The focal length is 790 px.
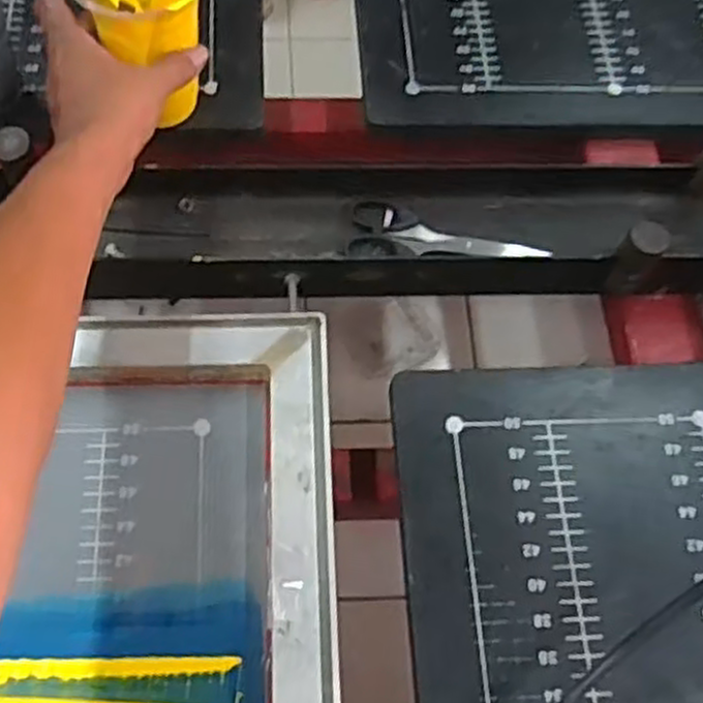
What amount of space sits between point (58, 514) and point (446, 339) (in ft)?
3.71

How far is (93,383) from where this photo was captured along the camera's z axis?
1.573ft

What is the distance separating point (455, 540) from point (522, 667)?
3.08 inches

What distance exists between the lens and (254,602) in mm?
442

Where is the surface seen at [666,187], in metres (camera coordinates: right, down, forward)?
(0.235, -0.123, 0.616)

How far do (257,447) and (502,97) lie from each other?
34.6 cm

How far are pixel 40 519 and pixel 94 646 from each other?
7.9cm

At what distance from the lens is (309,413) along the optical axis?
469 millimetres

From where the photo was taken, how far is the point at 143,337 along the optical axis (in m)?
0.48

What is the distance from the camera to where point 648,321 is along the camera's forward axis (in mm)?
581

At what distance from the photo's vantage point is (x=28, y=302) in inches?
12.46

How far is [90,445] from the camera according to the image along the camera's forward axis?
47.4 centimetres

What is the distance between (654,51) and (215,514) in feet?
1.69

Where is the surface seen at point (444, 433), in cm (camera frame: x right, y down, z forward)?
(5.7, 5.3, 50.1)

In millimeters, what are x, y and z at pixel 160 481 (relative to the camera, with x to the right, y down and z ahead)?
(-116, 79, 469)

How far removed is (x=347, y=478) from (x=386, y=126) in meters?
0.28

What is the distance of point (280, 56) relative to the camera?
1.84 metres

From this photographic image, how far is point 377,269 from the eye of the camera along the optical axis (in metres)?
0.52
